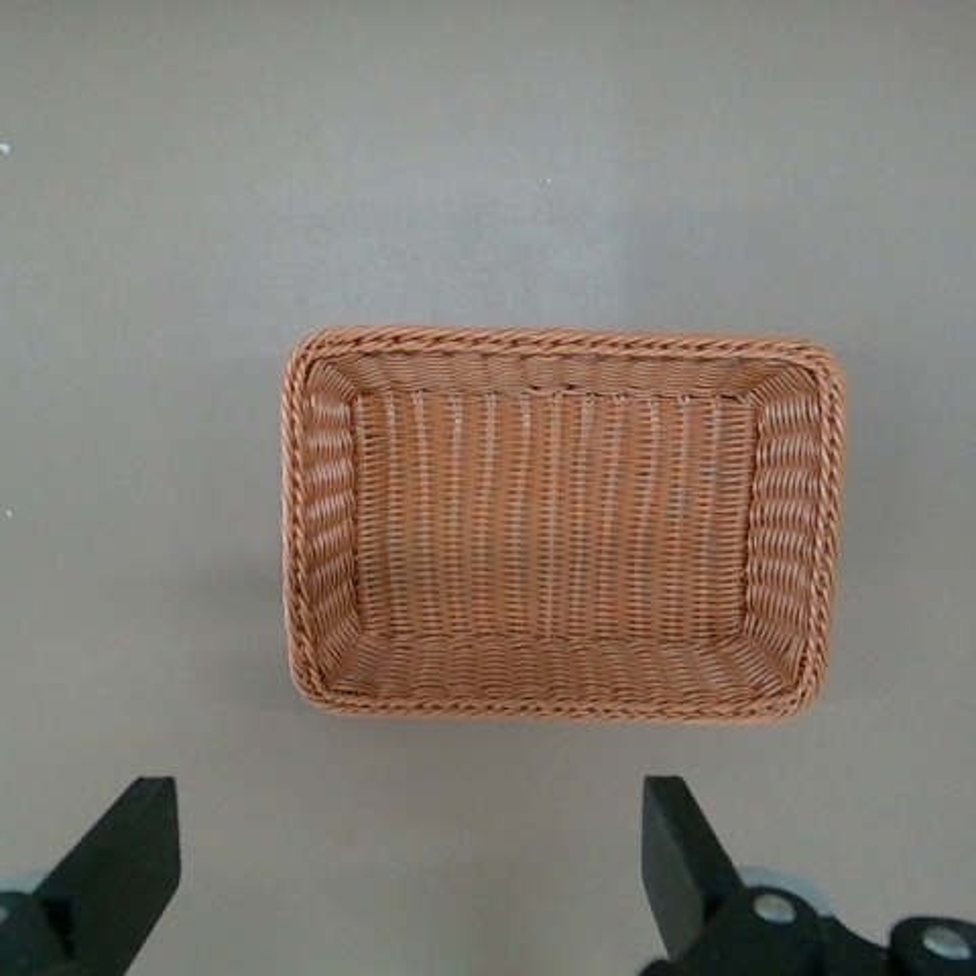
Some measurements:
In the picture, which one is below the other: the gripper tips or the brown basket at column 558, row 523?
the gripper tips
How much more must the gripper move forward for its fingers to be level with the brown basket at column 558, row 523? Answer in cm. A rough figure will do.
approximately 38 cm
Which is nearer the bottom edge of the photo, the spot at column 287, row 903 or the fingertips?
the spot at column 287, row 903
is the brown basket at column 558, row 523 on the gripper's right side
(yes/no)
yes
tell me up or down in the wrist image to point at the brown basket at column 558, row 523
up
